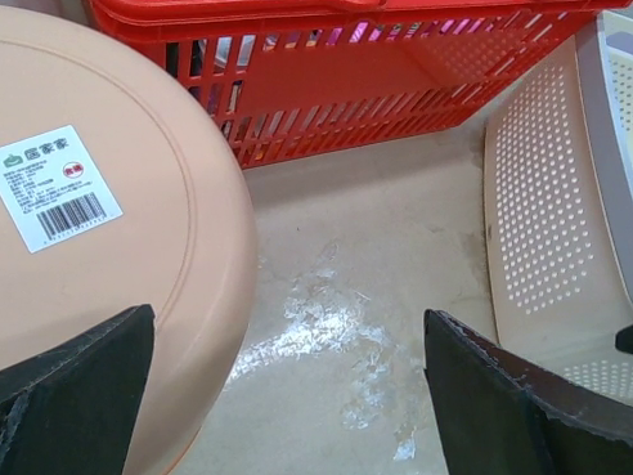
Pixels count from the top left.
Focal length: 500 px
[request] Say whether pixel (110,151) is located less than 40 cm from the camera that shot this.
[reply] Yes.
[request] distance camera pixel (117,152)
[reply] 19.0 cm.
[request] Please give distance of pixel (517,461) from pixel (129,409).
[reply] 9.3 cm.
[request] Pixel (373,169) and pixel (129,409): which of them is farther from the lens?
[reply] Pixel (373,169).
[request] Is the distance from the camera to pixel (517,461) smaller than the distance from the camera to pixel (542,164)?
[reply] Yes.
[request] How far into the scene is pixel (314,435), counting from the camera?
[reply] 41.1 cm.
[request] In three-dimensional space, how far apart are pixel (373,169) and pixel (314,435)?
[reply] 27.9 cm.
